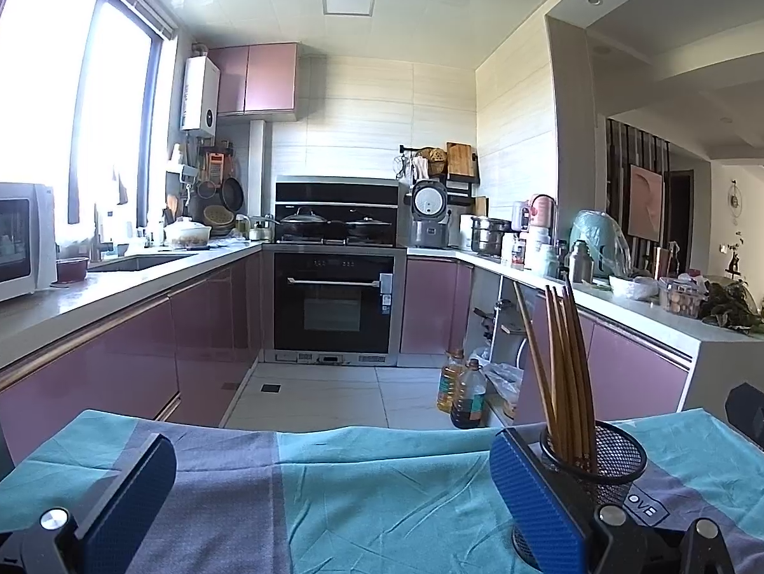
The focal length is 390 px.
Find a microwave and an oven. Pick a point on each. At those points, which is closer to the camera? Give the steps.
Microwave: pixel (11, 230), depth ≈ 57.0 cm
Oven: pixel (336, 299), depth ≈ 239.2 cm
Comparison: 57.0 < 239.2
Closer: microwave
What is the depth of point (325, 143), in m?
2.61
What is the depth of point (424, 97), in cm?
249.7
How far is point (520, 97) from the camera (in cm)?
180.8
